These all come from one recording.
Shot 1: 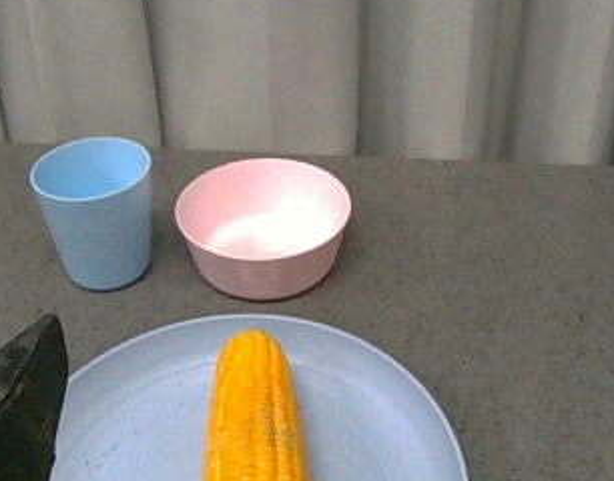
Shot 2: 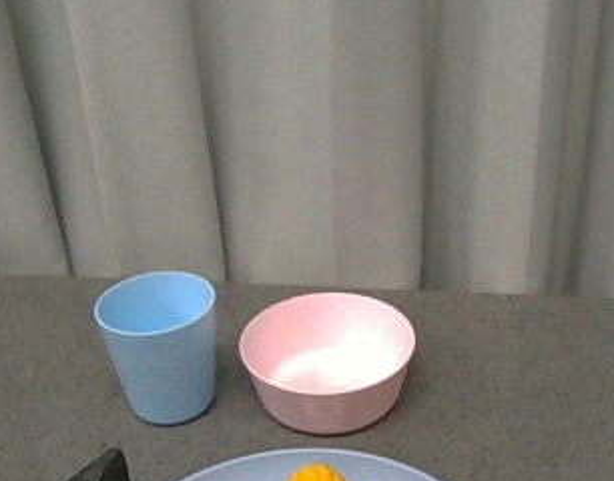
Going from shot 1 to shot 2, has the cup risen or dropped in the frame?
dropped
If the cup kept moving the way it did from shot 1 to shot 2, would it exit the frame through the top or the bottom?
the bottom
